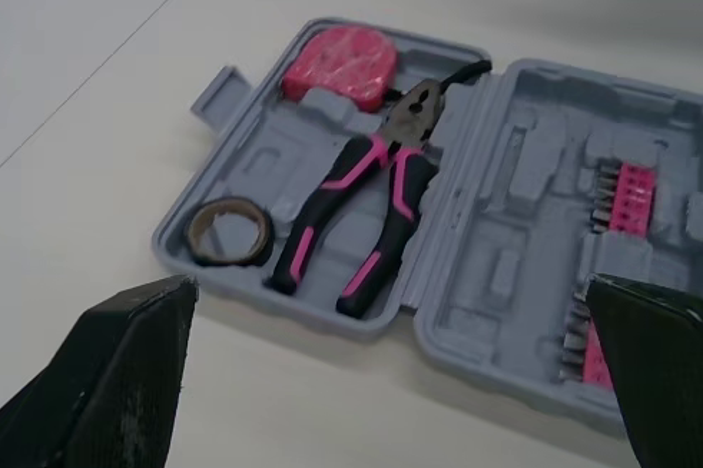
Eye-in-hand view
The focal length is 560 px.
1. Suppose the tool case seen at (503, 248) and a cup placed at the exact middle of the image trade positions. Which way does the cup travel, right or left?
right
2. Which vertical line of a 3x3 composition grid lies farther from the black tape roll: right or left?
right
